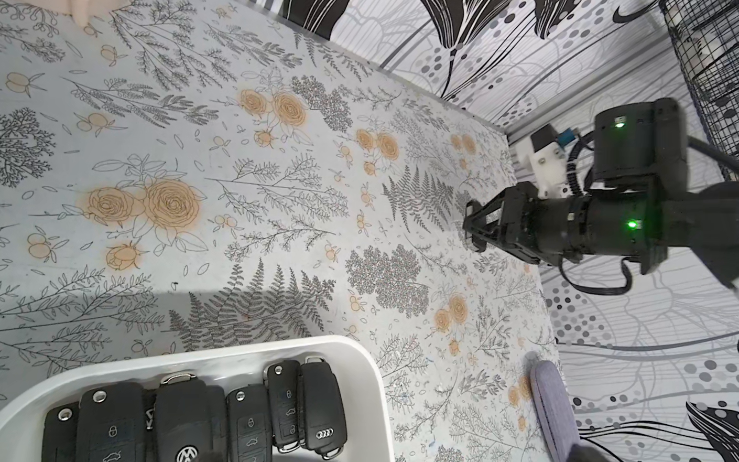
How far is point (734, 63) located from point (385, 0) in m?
0.546

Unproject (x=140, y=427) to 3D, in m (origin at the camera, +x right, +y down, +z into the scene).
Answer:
(-0.147, 0.119, 0.227)

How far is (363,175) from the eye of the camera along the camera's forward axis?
18.62 inches

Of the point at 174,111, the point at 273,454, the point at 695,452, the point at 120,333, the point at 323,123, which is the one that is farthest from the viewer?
the point at 695,452

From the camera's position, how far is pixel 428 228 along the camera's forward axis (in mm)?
523

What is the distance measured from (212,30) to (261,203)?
7.15 inches

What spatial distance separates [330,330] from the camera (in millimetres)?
371

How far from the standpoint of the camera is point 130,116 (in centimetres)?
32.0

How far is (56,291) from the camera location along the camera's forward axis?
0.832 ft

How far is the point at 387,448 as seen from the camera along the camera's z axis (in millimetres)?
293

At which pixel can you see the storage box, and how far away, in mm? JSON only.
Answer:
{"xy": [373, 382], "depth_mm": 310}

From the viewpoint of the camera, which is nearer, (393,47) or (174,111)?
(174,111)

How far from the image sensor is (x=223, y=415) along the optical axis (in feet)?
0.887

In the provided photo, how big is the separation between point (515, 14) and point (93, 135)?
577 mm

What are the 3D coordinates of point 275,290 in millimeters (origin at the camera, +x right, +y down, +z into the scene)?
(-90, 56, 348)

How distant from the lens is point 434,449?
403mm

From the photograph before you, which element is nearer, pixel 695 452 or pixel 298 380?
pixel 298 380

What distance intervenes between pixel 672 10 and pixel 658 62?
7.7 cm
